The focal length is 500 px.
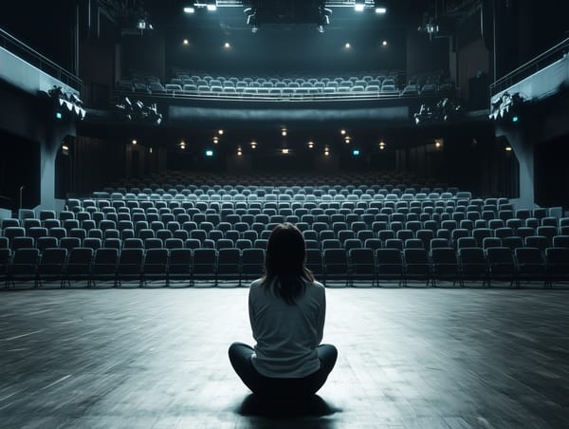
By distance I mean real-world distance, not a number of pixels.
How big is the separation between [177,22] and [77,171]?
926 centimetres

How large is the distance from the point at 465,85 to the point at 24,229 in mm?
15698

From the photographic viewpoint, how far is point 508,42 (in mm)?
15164

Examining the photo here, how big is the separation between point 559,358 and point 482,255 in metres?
6.03

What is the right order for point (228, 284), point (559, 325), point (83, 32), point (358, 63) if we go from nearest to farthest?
point (559, 325) < point (228, 284) < point (83, 32) < point (358, 63)

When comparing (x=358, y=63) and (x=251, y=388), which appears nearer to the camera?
(x=251, y=388)

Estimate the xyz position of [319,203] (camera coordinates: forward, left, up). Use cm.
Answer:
(1275, -88, 28)

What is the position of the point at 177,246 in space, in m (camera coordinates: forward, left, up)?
(9.73, 2.08, -0.62)

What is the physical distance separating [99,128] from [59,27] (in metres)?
3.41

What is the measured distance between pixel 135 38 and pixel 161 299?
1707cm

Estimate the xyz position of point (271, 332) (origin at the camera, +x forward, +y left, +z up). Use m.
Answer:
(2.18, 0.06, -0.52)

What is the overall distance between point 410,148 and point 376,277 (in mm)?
13117

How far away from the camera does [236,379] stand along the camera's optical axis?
2838 millimetres

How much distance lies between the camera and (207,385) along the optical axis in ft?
8.87

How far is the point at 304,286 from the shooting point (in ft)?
7.18

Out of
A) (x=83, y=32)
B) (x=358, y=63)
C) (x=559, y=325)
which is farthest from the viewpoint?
(x=358, y=63)

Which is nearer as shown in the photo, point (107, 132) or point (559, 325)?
point (559, 325)

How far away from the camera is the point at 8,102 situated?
11.8 metres

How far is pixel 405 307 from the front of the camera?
20.3ft

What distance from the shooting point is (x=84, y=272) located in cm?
891

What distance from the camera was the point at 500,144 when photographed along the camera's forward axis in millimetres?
16500

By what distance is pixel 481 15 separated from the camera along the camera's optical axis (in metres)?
16.6

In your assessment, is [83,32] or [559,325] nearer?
[559,325]
